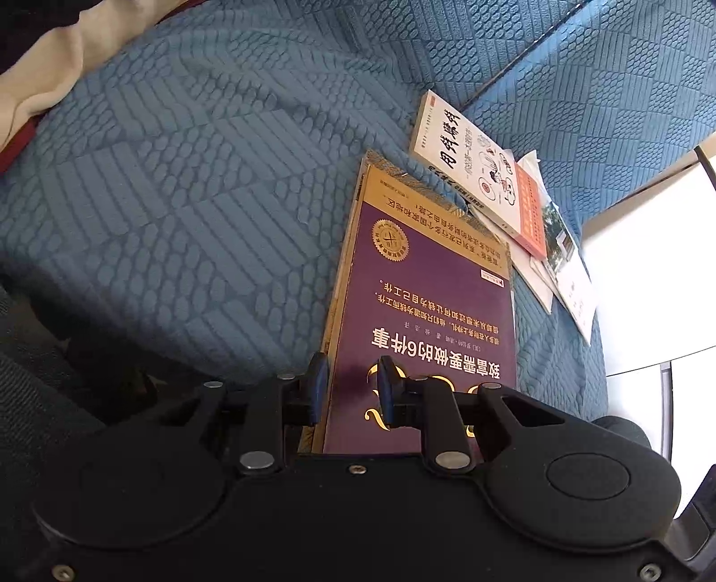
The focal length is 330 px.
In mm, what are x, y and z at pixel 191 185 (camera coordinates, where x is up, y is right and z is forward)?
(62, -102, 182)

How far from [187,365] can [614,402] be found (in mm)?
718

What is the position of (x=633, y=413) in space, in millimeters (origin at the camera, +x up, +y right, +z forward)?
(-247, 537, 465)

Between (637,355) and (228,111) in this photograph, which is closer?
(228,111)

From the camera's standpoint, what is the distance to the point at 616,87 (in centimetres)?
30.2

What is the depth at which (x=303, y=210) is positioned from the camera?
8.73 inches

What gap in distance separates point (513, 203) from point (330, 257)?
0.867ft

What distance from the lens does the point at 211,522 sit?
4.2cm

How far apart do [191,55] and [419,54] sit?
0.267 meters

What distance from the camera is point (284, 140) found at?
0.230m

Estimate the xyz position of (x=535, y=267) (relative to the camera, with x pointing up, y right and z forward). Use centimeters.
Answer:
(2.4, 21.7, 37.6)

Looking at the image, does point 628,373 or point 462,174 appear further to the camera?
point 628,373

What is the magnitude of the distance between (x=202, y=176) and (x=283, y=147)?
6.7cm

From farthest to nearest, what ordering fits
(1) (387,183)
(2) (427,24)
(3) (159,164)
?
(2) (427,24), (1) (387,183), (3) (159,164)

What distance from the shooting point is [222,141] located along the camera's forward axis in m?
0.202

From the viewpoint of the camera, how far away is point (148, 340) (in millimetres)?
147

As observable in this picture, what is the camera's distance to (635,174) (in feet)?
1.393

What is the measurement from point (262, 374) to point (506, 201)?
1.068ft

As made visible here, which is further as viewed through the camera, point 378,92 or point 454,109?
point 454,109

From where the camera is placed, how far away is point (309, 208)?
22.6 centimetres

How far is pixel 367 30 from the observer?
316 mm

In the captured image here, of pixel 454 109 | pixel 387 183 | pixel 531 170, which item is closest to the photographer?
pixel 387 183

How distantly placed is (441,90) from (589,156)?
27.4 centimetres
